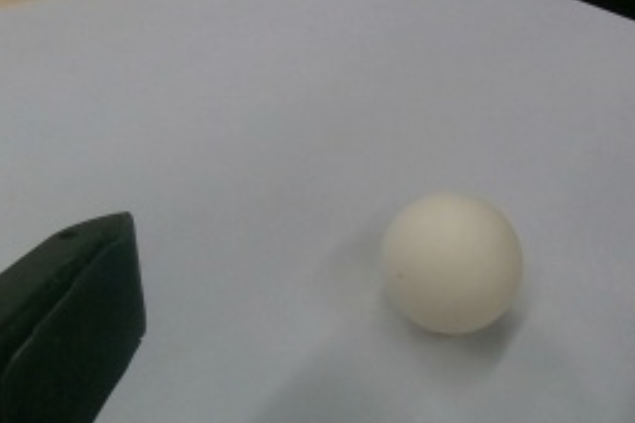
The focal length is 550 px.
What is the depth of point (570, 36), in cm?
30.9
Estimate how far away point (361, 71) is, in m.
0.265
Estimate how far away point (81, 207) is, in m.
0.189
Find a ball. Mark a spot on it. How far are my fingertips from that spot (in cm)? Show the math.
Where the fingertips would meet: pixel (386, 235), depth: about 11.4 cm
Ball: pixel (449, 263), depth: about 14.2 cm
Forward = object depth - fingertip depth = 14.2 - 11.4 = 2.8 cm
Right of the fingertips: about 1.9 cm
Down from the fingertips: about 0.9 cm
Total distance = sqrt(forward^2 + right^2 + down^2) = sqrt(2.8^2 + 1.9^2 + 0.9^2) = 3.5 cm
